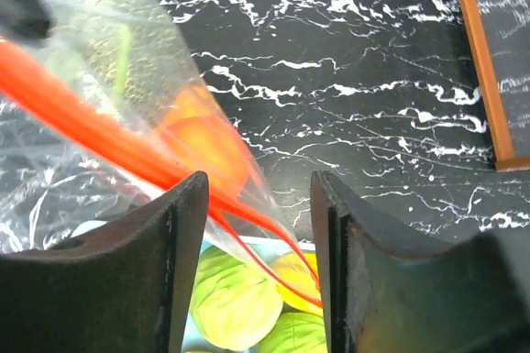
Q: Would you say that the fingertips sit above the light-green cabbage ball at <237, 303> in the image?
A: Yes.
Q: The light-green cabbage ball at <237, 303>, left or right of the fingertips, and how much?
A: Best guess: 0.028 meters to the left.
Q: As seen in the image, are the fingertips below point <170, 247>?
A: No.
